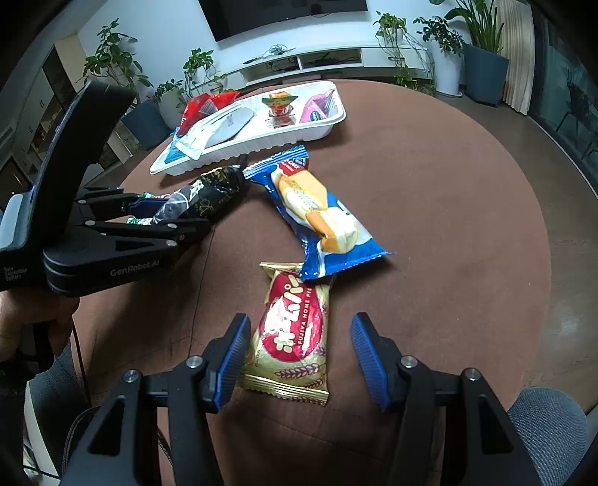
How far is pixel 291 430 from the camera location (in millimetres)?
97

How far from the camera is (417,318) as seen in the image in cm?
11.6

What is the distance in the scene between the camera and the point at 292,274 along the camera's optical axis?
0.425ft

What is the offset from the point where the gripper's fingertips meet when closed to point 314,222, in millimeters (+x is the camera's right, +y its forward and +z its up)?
(9, 5, 56)

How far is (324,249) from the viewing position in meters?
0.129

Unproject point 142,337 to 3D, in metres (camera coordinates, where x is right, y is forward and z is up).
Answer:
(-0.132, 0.153, -0.069)

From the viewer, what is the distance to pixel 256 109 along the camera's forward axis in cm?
35.0

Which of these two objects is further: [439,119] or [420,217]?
[439,119]

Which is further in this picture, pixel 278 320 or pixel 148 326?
pixel 148 326

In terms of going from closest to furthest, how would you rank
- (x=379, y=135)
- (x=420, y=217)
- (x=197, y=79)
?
1. (x=420, y=217)
2. (x=379, y=135)
3. (x=197, y=79)

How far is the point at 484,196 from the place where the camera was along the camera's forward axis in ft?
0.485

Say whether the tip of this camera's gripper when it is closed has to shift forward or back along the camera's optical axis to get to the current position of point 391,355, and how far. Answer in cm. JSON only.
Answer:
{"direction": "back", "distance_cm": 5.2}

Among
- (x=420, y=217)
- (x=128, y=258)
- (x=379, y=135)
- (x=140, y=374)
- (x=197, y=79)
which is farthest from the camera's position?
(x=197, y=79)

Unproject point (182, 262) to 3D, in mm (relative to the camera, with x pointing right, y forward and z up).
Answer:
(-104, 188, -6)

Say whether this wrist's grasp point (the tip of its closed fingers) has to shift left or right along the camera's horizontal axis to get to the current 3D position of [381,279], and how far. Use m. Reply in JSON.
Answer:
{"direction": "right", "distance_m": 0.051}

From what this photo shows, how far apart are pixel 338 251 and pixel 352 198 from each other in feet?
0.239

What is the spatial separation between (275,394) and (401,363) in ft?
0.239

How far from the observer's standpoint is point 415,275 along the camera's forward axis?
131mm

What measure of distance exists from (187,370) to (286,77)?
2.240 m

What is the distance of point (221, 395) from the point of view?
6.5 centimetres

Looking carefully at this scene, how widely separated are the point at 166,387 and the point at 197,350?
0.257 feet

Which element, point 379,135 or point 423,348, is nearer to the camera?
point 423,348

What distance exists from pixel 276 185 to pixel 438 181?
14.5cm

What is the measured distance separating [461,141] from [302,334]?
0.278 metres

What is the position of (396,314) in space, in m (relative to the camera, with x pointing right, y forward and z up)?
(0.057, 0.122, -0.034)

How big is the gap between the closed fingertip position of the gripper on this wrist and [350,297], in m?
0.033

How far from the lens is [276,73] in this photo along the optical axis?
62.30 inches
